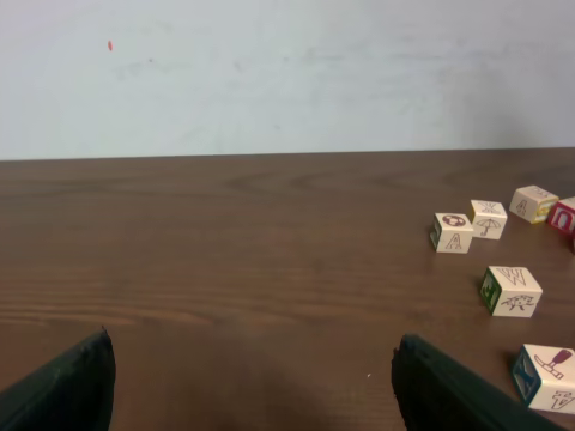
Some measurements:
distance from camera to the surface at [324, 243] (millimeters)?
Answer:
415 millimetres.
Is distance camera to the white block @ [555, 377] smaller than 400 millimetres? (Y/N)
Answer:
Y.
Compute the depth of the surface at [121, 41] in camera coordinates. [millimeters]
Answer:
506 millimetres.
Tell me if the surface at [510, 194] is farther away than the surface at [49, 344]. (Y/N)
Answer:
Y.
